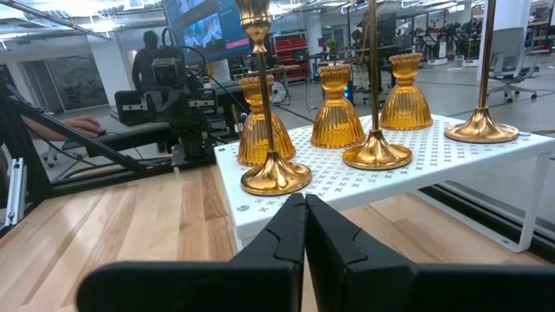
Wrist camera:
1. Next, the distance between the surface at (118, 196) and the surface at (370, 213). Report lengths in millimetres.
540 millimetres
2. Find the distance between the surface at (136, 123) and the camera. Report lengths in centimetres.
56.7 centimetres
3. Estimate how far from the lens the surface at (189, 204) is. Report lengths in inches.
21.4 inches
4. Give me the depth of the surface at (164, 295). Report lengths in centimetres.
3.5 centimetres
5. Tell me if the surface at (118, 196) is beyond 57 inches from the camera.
No
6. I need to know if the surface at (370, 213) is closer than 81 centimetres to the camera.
Yes
